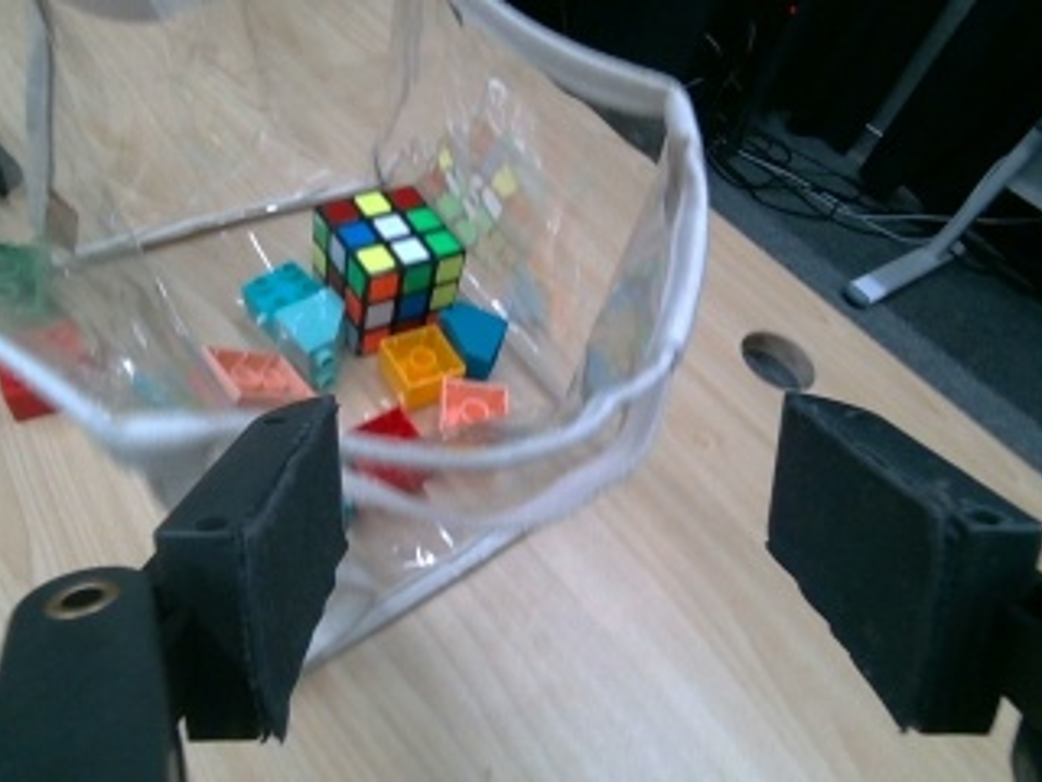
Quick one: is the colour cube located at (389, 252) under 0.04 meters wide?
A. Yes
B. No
B
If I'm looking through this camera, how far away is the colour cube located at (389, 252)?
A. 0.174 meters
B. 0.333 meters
B
